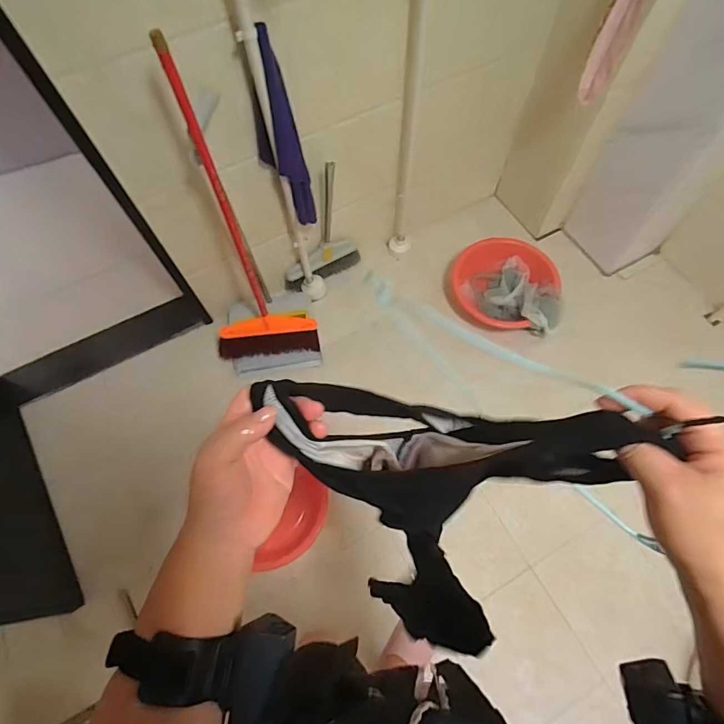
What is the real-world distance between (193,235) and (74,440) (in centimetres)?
74.1

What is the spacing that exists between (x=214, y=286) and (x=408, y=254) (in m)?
0.705

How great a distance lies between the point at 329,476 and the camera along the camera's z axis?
37.4 centimetres

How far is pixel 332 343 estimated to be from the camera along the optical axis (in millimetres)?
1503

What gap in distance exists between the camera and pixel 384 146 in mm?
1451

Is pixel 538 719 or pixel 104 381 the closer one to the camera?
pixel 538 719

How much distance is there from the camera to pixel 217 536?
0.295 meters

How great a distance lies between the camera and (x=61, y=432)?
53.50 inches

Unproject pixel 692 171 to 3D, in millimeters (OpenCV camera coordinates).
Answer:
(990, -572, 1313)

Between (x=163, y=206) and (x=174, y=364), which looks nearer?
(x=163, y=206)

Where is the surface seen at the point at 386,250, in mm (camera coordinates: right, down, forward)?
(89, -410, 1613)

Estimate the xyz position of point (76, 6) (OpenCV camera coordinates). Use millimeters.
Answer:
(-469, -582, 718)

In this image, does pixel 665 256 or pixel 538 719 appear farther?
pixel 665 256

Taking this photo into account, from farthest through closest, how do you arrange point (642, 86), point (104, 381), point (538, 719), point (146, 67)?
1. point (104, 381)
2. point (642, 86)
3. point (538, 719)
4. point (146, 67)

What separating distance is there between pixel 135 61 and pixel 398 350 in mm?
1017

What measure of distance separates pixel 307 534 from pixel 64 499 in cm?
73.0

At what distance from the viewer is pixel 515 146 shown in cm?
154.0

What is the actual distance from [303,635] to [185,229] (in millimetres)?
1150

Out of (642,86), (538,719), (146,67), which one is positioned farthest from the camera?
(642,86)

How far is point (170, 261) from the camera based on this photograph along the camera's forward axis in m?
1.228

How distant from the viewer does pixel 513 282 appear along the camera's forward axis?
1.528 meters

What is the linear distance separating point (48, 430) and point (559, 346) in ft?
6.075

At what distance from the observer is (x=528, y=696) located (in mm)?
1086
